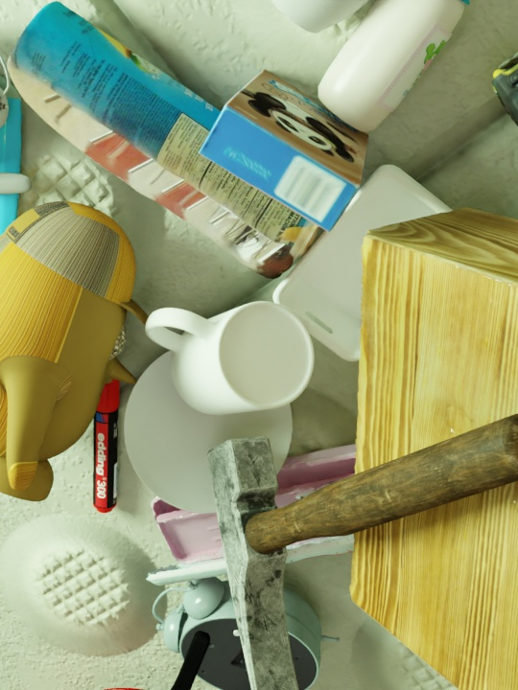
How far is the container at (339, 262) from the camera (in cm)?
61.9
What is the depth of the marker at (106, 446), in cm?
74.2
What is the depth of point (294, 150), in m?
0.53
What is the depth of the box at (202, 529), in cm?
70.9
